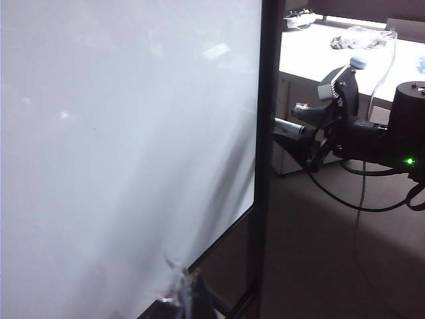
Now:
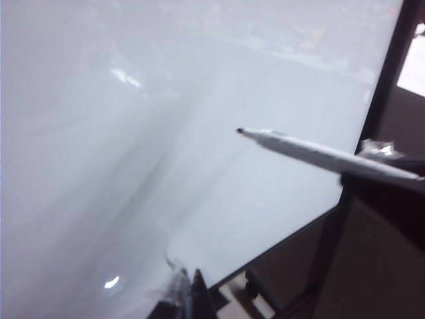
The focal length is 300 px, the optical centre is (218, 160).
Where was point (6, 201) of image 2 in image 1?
out of view
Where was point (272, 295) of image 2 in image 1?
[222, 300]
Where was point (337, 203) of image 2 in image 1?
[253, 202]
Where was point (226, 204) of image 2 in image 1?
[112, 240]
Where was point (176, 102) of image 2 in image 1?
out of view
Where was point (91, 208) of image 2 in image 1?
out of view
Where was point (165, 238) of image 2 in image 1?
[34, 302]
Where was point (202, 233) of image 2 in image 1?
[89, 281]
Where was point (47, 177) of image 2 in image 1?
out of view
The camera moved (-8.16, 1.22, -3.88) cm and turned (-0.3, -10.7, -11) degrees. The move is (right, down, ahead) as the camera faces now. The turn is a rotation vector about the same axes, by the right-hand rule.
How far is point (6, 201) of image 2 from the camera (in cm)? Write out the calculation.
In image 1: out of view, so can't triangulate
Depth by eye ≈ 23.6 cm
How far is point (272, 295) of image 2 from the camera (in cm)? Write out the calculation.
In image 1: (222, 300)
Lens distortion: small
With the camera's turn undone = (222, 300) rotated by (0.3, 10.7, 11) degrees = (251, 303)
Disparity in x = 251 - 272 = -21 px
Pixels from centre = 251 - 218 = 33 px
Depth = (focal length * move right - pixels from centre * move ahead) / disparity = (300 * (-8.16) - 33 * (-3.88)) / (-21) = (-2448 - (-128.04)) / (-21) = -2319.96 / (-21) = 110.5 cm
